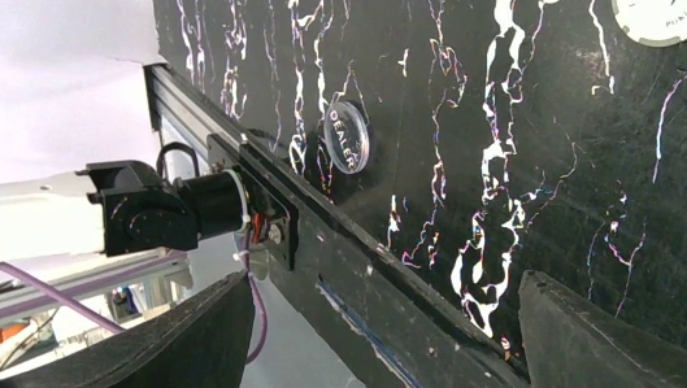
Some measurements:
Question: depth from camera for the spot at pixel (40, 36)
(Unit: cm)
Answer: I'd estimate 71.3 centimetres.

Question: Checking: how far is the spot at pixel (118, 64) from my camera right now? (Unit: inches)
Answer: That's 30.5 inches.

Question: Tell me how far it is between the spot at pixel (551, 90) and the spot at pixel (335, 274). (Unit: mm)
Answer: It comes to 274 millimetres.

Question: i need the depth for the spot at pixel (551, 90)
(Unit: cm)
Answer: Close to 24.1 centimetres.

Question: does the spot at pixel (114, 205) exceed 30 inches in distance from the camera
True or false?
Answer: False.

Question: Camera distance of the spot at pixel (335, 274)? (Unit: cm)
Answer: Estimated at 47.2 centimetres.

